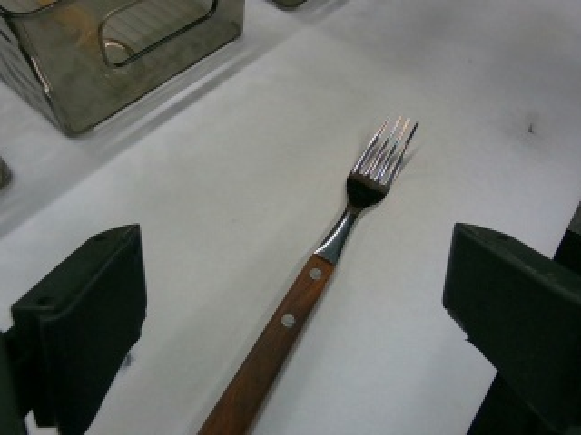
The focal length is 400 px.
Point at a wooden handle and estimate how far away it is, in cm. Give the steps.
Pixel: (236, 408)
Opposite edges: (256, 343), (284, 360)
Span in the image = sqrt((284 - 256)^2 + (360 - 343)^2) = 33 px
Physical span: about 1.4 cm
Depth = focal length * physical span / span in the image = 400 * 1.4 / 33 = 17.0 cm
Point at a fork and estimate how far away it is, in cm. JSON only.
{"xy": [378, 165], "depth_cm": 23.9}
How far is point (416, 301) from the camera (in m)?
0.197
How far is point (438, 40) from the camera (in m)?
0.312
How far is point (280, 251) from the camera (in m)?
0.205
